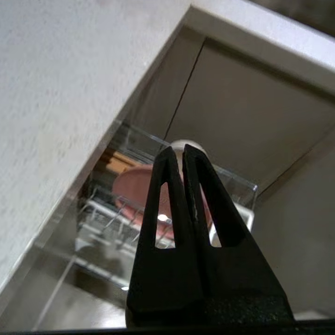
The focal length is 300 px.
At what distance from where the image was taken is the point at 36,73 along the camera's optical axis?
341mm

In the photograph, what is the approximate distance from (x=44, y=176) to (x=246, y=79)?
1.613ft

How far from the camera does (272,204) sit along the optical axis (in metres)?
0.792

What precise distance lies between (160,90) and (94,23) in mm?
330

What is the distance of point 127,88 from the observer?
0.366 metres

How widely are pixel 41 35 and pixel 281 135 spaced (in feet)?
1.780

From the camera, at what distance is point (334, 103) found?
0.607 metres

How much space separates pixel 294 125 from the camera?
2.222 feet

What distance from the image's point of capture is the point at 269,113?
67.8cm

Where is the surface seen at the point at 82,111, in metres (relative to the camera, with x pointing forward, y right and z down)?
(0.330, -0.093, -0.062)

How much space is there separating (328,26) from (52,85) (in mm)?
981

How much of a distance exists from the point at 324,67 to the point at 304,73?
1.32 inches

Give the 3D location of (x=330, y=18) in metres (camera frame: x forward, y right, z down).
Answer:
(0.965, 0.508, -0.467)

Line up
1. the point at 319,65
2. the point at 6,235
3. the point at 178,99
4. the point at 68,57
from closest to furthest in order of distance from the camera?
the point at 6,235
the point at 68,57
the point at 319,65
the point at 178,99

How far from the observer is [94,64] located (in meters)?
0.374

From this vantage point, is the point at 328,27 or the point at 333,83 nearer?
the point at 333,83

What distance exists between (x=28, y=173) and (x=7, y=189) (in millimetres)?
23

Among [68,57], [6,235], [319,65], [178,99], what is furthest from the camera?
[178,99]

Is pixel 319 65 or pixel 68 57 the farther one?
pixel 319 65

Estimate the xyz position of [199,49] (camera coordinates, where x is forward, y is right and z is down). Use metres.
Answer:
(0.620, 0.065, -0.239)

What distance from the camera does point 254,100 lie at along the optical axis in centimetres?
66.7

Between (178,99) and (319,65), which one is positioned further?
(178,99)

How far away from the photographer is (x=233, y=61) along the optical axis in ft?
2.015
